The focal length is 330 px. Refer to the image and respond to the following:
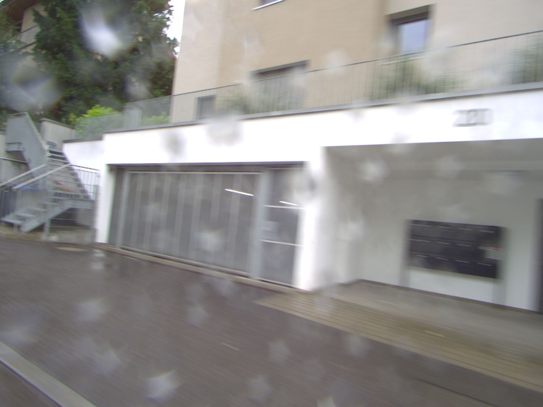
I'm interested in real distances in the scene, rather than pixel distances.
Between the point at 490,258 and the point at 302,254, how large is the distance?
3.76 meters

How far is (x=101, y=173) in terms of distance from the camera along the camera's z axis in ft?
32.7

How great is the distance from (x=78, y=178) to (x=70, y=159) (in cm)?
324

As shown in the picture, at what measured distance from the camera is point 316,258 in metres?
6.16

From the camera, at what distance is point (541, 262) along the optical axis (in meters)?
6.53

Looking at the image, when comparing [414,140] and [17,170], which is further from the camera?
[17,170]

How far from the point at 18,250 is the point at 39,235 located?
172 centimetres

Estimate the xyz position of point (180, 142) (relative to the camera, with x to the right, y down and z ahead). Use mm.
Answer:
(-2226, -1424, 8195)

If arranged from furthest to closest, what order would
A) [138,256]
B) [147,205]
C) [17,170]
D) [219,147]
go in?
[17,170] > [147,205] > [138,256] > [219,147]

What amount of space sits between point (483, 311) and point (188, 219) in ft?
21.2

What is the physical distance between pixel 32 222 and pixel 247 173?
5.69m

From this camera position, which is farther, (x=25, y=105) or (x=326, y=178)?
(x=25, y=105)

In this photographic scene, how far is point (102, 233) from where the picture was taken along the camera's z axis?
390 inches

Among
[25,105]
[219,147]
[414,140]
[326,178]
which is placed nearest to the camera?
[414,140]

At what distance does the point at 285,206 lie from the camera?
6724 millimetres

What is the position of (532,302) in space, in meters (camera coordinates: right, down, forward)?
(4.96, 1.80, 6.35)

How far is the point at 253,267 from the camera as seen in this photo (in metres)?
6.97

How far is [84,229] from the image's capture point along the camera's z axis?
1095 cm

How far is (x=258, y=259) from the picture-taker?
6.96m

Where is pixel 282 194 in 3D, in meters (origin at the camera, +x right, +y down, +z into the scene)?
(0.22, -0.17, 6.75)

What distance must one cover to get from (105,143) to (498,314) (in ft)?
34.6

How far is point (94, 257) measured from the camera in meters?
9.70

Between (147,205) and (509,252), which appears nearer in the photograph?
(509,252)
